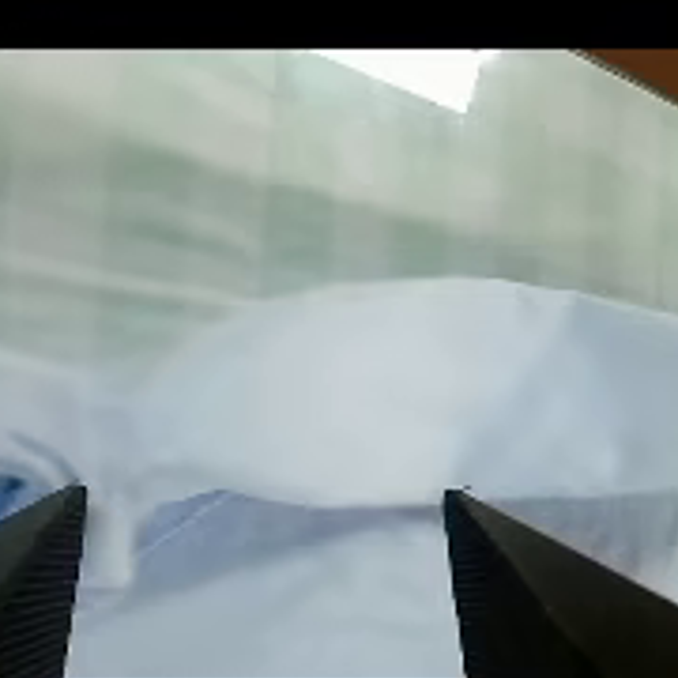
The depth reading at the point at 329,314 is 43.1 centimetres.
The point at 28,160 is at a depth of 34.6 centimetres.
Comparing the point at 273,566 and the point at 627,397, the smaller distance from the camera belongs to the point at 273,566.
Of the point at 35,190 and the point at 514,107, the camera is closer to the point at 35,190.
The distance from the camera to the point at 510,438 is 50.2 centimetres.
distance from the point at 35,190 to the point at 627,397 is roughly 38.3 centimetres
